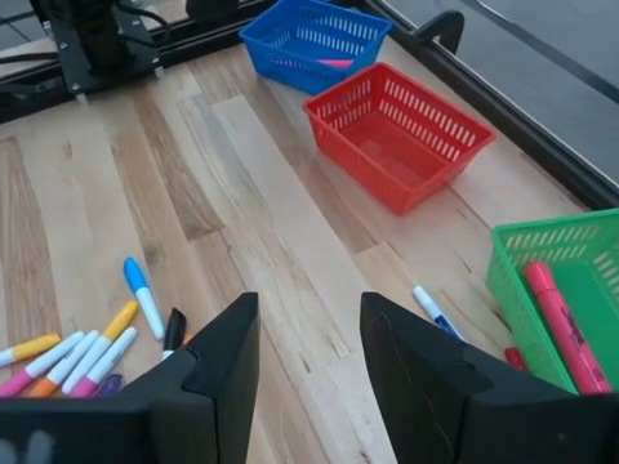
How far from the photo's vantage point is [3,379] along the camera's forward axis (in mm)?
323

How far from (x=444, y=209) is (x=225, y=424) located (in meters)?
0.389

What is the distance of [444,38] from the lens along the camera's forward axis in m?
0.564

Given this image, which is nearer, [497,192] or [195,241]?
[195,241]

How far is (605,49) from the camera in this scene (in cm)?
201.4

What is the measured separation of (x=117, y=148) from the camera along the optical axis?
18.62 inches

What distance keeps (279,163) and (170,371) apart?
0.406 metres

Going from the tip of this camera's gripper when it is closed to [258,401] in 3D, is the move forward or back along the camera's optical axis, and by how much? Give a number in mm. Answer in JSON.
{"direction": "forward", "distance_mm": 208}

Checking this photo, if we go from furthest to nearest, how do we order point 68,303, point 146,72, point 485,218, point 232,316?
1. point 146,72
2. point 485,218
3. point 68,303
4. point 232,316

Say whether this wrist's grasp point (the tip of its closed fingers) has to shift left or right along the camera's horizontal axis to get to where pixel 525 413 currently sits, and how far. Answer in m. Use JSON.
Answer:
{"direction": "right", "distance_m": 0.024}

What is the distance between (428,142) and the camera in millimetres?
455

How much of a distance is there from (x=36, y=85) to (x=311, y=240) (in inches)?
16.72

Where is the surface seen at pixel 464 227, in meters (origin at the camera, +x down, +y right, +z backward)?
(-0.004, 0.145, -0.409)

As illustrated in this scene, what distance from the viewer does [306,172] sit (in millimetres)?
450

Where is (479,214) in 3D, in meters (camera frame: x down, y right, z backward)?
(-0.017, 0.161, -0.418)

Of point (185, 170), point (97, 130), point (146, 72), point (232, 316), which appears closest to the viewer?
point (232, 316)

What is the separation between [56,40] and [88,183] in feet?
0.801

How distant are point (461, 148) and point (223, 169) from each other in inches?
9.66

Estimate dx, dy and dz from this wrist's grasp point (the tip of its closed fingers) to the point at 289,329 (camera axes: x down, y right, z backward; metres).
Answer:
(0.063, -0.018, -0.242)

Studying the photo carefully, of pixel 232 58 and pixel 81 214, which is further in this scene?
pixel 232 58

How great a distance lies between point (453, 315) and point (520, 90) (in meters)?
1.818

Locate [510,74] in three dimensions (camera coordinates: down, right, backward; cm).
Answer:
(-69.7, 87.7, -192.7)

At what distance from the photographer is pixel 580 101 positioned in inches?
71.59

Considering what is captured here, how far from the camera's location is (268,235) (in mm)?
405

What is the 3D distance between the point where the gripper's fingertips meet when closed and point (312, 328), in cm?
25.0

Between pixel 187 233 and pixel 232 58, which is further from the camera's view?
pixel 232 58

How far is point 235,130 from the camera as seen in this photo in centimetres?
48.7
